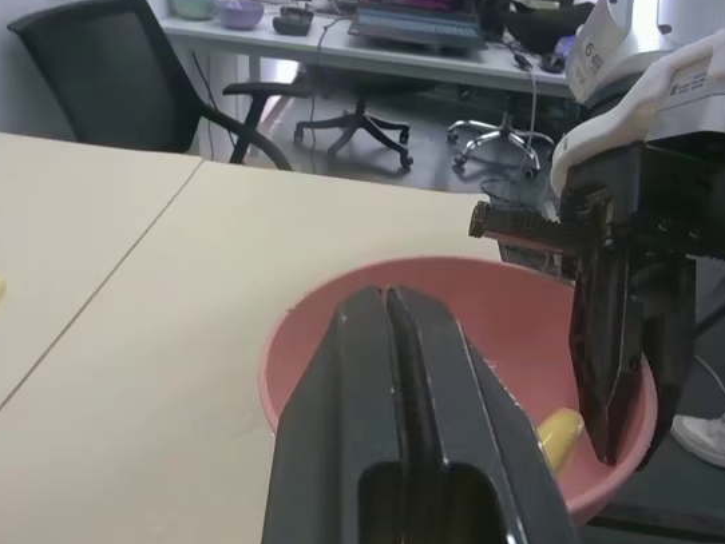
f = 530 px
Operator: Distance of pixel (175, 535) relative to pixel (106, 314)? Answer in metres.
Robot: 0.223 metres
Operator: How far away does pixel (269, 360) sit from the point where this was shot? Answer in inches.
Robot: 9.0 inches
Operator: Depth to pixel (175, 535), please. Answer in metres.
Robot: 0.296 metres
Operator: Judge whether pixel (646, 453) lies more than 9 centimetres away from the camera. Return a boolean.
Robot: true
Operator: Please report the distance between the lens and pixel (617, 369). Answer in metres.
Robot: 0.183 metres
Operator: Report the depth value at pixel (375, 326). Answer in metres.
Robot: 0.075 metres
